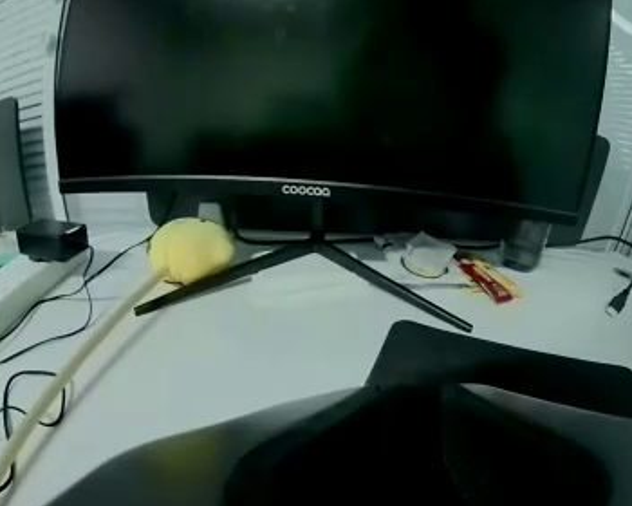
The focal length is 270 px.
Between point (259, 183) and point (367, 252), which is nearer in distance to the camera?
point (259, 183)

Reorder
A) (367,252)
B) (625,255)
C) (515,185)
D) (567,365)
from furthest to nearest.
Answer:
(625,255) → (367,252) → (515,185) → (567,365)

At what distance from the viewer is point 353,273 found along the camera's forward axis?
31.0 centimetres

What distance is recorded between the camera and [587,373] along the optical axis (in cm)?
14.6

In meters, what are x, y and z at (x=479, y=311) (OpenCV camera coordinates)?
(0.169, 0.065, 0.249)

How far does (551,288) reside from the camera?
0.921 feet

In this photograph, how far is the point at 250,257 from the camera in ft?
1.110

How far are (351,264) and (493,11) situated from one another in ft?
0.975

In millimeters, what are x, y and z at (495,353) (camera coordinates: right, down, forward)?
(150, 90, 191)

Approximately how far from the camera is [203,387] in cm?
19.0

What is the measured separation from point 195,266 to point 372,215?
0.777ft

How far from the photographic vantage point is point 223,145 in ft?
0.798

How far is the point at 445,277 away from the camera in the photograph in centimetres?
28.6

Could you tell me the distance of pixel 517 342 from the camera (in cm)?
20.2

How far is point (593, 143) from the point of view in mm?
180

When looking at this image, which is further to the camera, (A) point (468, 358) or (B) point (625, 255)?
(B) point (625, 255)

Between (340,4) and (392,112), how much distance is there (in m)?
0.105

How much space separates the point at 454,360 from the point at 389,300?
0.315 ft

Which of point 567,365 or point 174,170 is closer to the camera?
point 567,365

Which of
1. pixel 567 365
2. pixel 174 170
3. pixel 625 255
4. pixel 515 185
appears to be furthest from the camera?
pixel 625 255

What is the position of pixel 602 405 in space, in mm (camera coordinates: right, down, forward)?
(210, 127, 116)

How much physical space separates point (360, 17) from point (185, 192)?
0.217 metres

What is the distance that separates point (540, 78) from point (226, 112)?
293mm
